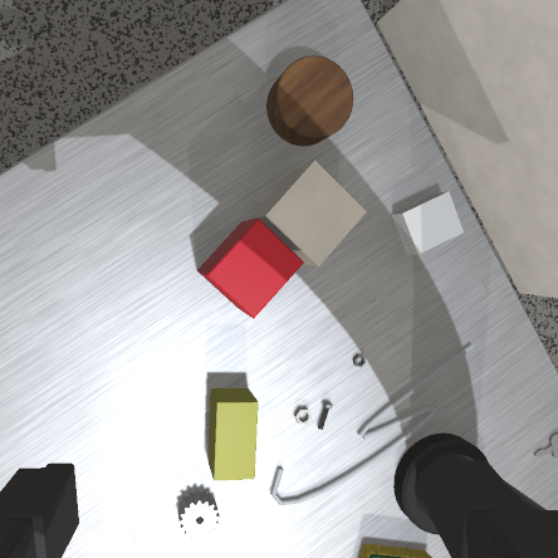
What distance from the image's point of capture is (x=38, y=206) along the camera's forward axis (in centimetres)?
42.6

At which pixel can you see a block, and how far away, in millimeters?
[250, 267], 396 millimeters

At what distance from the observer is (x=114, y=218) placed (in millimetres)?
440

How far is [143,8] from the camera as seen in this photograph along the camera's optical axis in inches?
39.94

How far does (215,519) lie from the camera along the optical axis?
452 mm

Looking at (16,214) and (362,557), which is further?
(362,557)

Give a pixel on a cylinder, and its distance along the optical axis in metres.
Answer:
(309, 101), 0.432 metres

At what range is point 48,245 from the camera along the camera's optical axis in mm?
430

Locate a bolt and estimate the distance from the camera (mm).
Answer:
[324,414], 485 mm

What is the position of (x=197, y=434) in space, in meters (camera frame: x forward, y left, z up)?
(0.466, 0.068, -0.130)

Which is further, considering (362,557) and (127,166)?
(362,557)

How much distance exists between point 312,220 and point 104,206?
16.2cm

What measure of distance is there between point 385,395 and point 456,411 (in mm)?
74

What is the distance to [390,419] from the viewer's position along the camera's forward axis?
50.7 cm

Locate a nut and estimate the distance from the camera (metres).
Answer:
(355, 361), 0.489 metres

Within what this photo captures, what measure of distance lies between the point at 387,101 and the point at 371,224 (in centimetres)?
10.4

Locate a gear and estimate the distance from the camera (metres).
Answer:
[197,514], 0.448 metres

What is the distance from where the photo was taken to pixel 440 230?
0.483m

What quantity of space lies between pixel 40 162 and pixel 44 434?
8.29 inches

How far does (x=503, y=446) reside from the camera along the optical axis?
1.760 ft

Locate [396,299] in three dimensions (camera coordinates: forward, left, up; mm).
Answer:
(501, -104, -19)
